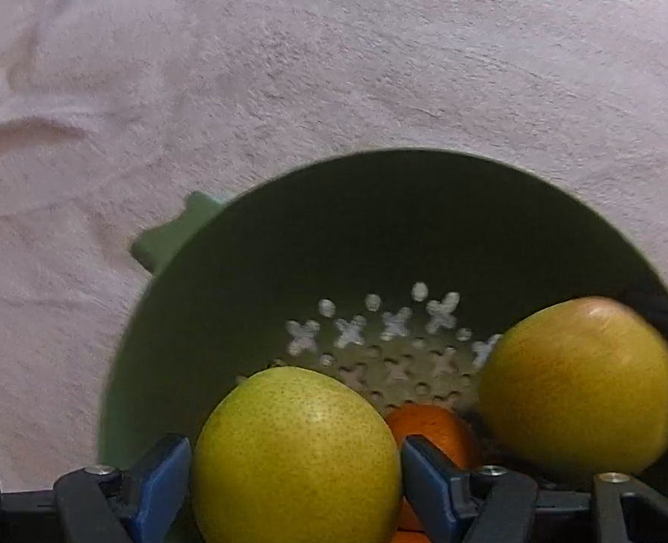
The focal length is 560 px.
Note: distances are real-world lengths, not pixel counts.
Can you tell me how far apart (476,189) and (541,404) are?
0.08 meters

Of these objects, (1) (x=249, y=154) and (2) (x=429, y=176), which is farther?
(1) (x=249, y=154)

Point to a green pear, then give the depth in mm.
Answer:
(296, 478), 122 mm

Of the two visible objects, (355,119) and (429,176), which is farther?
(355,119)

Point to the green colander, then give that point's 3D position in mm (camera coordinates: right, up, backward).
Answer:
(448,194), at (42, 28, -202)

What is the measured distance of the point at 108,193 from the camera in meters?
0.28

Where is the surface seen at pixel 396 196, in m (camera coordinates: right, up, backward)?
(0.023, 0.027, -0.204)

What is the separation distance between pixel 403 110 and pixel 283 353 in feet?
0.52

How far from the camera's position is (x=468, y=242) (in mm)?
214

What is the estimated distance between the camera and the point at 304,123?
30.2cm

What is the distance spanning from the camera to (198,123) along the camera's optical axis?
302mm

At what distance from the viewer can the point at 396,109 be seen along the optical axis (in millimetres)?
308

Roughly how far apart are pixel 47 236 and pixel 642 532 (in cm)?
28.6

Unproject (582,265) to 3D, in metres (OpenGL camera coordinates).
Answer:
(0.090, 0.003, -0.189)

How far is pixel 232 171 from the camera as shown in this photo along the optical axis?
0.939ft

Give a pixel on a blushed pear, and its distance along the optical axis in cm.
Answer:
(580, 386), 14.8 cm

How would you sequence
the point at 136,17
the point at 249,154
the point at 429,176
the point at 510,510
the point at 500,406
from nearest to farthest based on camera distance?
the point at 510,510 < the point at 500,406 < the point at 429,176 < the point at 249,154 < the point at 136,17

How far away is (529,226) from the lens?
0.20m

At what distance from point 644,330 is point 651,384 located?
17mm

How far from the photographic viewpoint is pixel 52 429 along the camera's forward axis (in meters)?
0.22
